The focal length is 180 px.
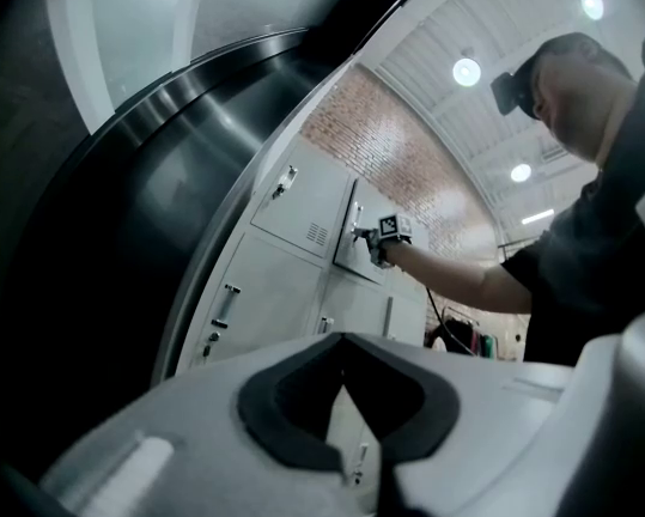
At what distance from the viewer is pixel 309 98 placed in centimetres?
51.9

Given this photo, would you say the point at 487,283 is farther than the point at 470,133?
No

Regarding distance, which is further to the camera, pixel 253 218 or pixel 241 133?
pixel 253 218

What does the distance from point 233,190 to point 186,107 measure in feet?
0.779

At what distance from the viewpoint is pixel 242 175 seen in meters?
0.325

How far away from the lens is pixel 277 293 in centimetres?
48.5

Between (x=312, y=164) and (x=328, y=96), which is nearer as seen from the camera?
(x=312, y=164)

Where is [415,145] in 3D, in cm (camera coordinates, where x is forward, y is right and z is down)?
(217.5, 137.5, -166.5)

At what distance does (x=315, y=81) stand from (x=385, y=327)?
0.968 meters

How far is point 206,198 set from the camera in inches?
10.95

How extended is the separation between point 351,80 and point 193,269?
9.519 ft

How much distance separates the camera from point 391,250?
1.560 feet

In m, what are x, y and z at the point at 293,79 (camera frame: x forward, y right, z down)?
(0.447, -0.106, -0.606)

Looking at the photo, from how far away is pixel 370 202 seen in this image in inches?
29.56

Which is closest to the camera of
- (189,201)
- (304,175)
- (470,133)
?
(189,201)

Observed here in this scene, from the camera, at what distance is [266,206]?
20.54 inches

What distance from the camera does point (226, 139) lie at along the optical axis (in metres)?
0.310

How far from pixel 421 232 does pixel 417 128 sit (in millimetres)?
2807

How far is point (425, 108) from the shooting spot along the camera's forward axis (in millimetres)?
2766

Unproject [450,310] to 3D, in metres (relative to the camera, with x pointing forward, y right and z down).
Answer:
(1.263, 1.040, 0.444)

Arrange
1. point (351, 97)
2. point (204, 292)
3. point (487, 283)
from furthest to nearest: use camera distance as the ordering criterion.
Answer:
point (351, 97)
point (204, 292)
point (487, 283)

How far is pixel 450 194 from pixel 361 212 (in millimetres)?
2697

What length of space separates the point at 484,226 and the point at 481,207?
761 mm
